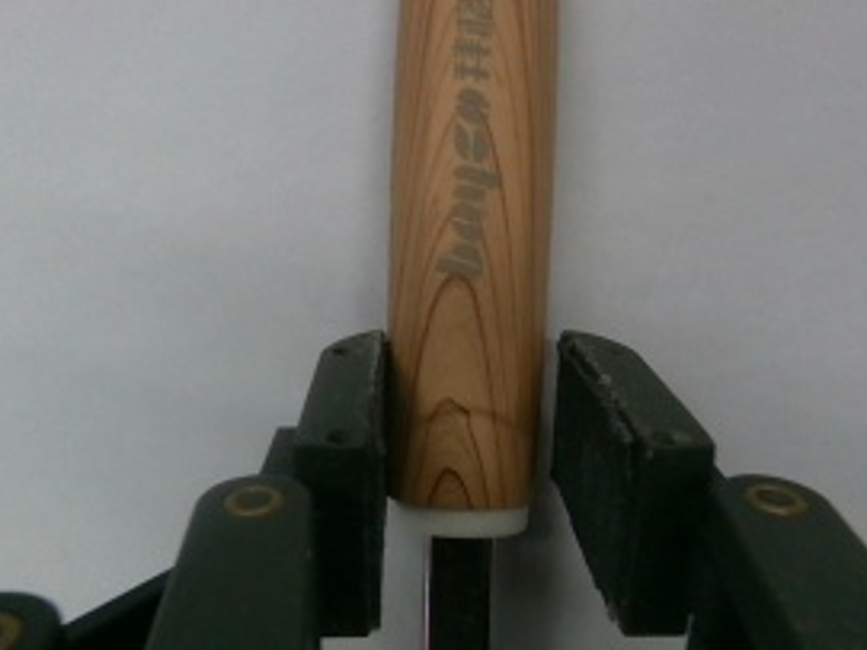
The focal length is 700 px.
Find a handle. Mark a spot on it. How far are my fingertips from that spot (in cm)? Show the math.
Where the fingertips would meet: pixel (488, 408), depth ≈ 11.2 cm
Handle: pixel (478, 27), depth ≈ 8.3 cm
Forward = object depth − fingertip depth = 8.3 − 11.2 = -2.9 cm
Right of the fingertips ≈ -0.3 cm
Down from the fingertips ≈ -4.7 cm
Straight-line distance = √(forward² + right² + down²) = √((-2.9)² + (-0.3)² + (-4.7)²) = 5.5 cm
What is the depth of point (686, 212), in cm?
10.9
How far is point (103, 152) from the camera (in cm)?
12.1
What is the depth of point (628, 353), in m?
0.087
